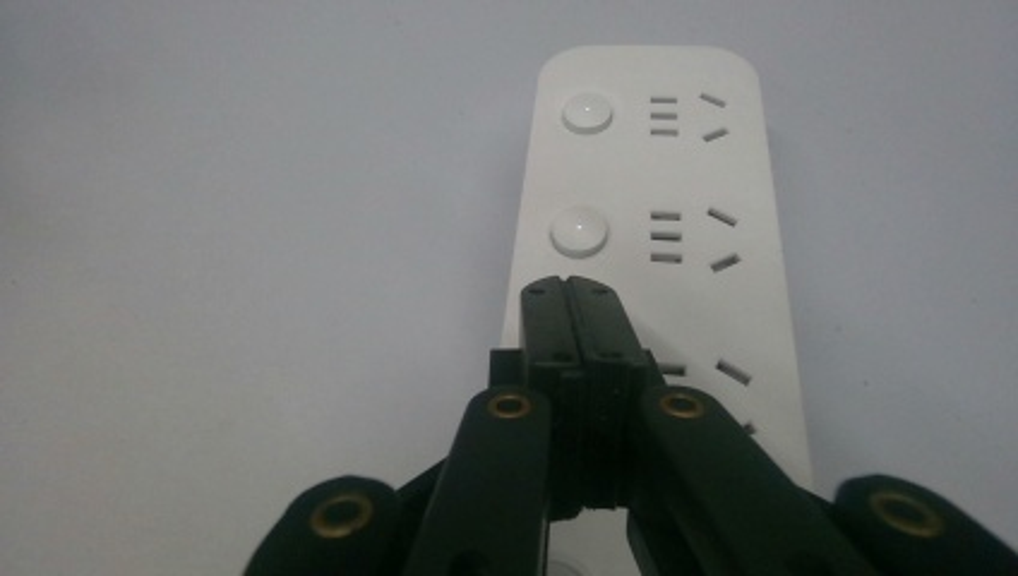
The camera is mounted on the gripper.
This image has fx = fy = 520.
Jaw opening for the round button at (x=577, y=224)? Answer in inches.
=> 0.5 inches
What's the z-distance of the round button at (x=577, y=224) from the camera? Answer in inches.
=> 5.3 inches
